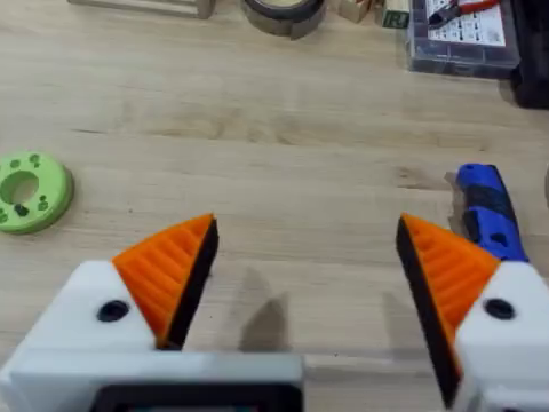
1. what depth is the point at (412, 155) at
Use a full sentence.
By my estimate, the point at (412, 155) is 476mm from the camera.
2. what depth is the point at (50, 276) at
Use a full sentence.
By my estimate, the point at (50, 276) is 424mm from the camera.
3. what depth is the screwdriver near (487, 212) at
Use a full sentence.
By my estimate, the screwdriver near (487, 212) is 414mm from the camera.
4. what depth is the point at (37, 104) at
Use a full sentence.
By my estimate, the point at (37, 104) is 498mm from the camera.
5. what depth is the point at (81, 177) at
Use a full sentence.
By my estimate, the point at (81, 177) is 464mm from the camera.
